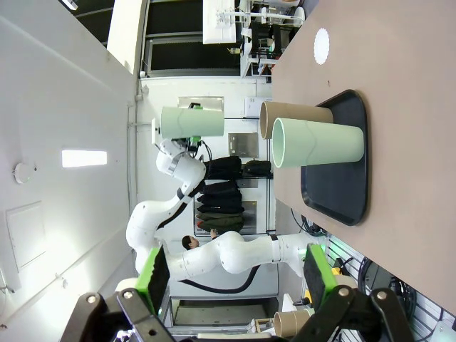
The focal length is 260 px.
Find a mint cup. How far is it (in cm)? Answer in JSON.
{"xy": [303, 142], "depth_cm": 39.8}
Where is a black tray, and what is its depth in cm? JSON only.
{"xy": [333, 188], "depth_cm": 55.5}
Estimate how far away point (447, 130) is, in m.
0.224
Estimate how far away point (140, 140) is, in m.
4.496
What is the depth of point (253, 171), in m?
3.973
